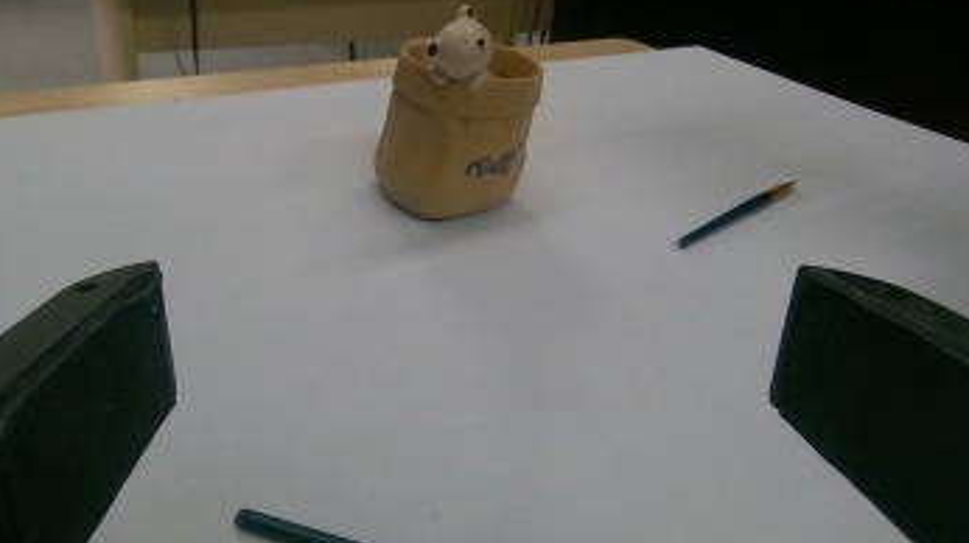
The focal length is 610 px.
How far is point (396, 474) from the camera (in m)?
0.20
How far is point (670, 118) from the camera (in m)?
0.50
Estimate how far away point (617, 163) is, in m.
0.42
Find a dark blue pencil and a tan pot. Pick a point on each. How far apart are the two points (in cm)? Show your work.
Dark blue pencil: pixel (782, 188), depth: about 40.2 cm
Tan pot: pixel (452, 149), depth: about 30.5 cm
Difference across the image: about 22.7 cm
Depth difference = 40.2 - 30.5 = 9.7 cm
Straight-line distance = sqrt(difference across the image^2 + depth difference^2) = sqrt(22.7^2 + 9.7^2) = 24.7 cm
